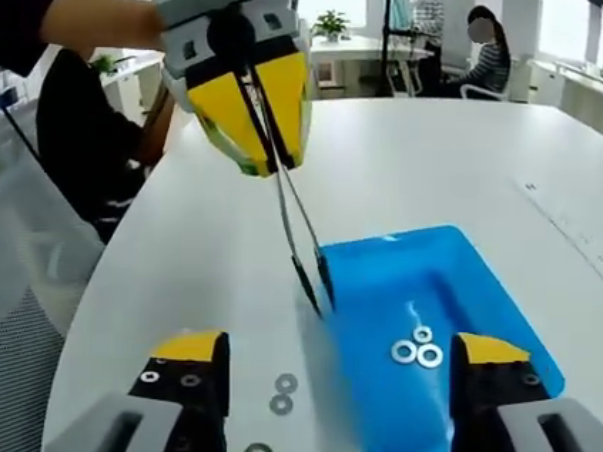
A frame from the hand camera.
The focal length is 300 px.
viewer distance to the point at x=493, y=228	298 mm
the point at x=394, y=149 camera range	477 mm
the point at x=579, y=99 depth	1698 mm
